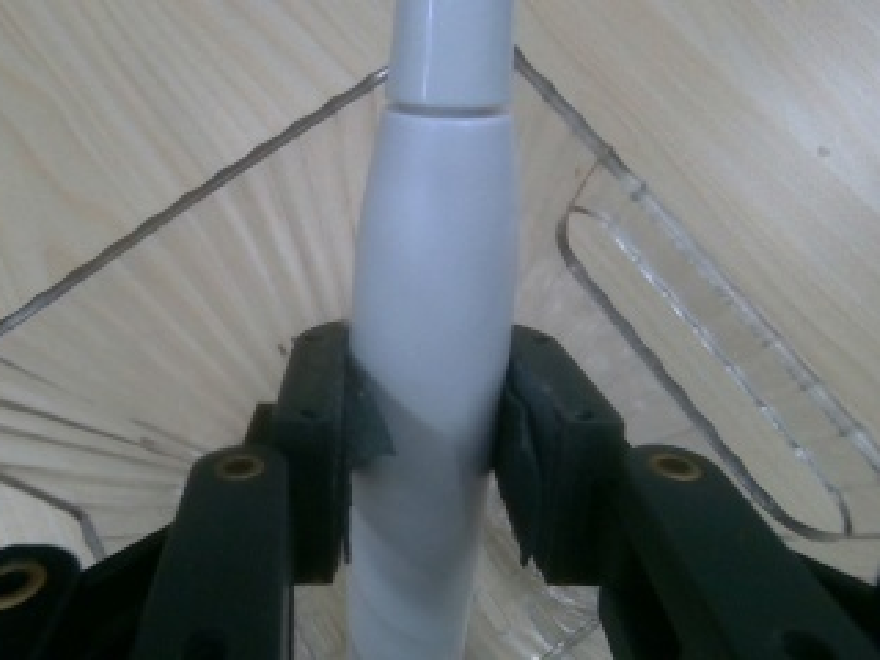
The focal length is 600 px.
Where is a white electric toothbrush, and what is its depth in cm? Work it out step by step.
Pixel: (435, 237)
Edges: (352, 325), (508, 334)
Size in pixels = sqrt((508 - 352)^2 + (334 - 325)^2) = 156 px
Real size ≈ 2.3 cm
Distance = focal length * real size / size in pixels = 600 * 2.3 / 156 = 8.8 cm
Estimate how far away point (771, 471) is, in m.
0.17
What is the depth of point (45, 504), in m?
0.18
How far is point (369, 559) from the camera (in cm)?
10.4
